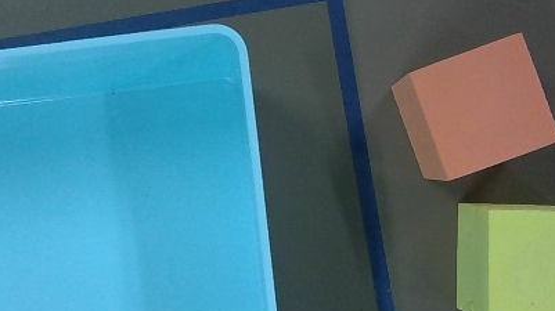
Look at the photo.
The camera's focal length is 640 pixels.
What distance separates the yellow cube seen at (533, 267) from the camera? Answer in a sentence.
The distance from the camera to the yellow cube seen at (533, 267) is 33.3 cm.
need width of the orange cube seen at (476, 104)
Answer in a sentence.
From the image, the width of the orange cube seen at (476, 104) is estimated at 7.5 cm.
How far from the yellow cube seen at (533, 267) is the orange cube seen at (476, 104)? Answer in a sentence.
The yellow cube seen at (533, 267) lies at a distance from the orange cube seen at (476, 104) of about 9.0 cm.
